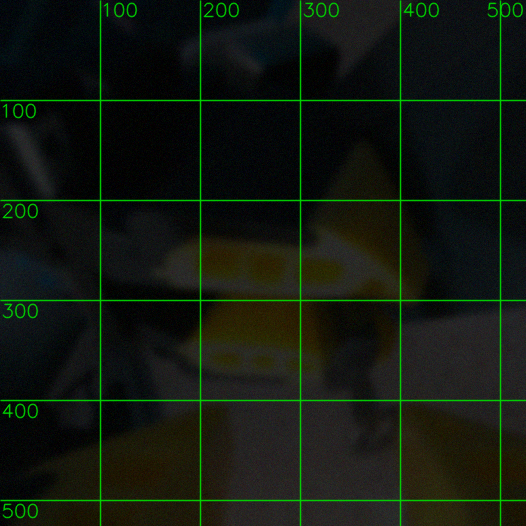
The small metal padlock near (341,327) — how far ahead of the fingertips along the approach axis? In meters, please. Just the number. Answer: 0.022
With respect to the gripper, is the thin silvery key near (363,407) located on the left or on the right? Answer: right
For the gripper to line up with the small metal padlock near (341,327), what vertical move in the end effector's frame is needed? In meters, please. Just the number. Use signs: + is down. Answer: -0.011
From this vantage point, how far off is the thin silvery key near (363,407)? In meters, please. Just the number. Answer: 0.108
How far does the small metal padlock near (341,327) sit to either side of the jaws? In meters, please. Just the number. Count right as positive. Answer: 0.007
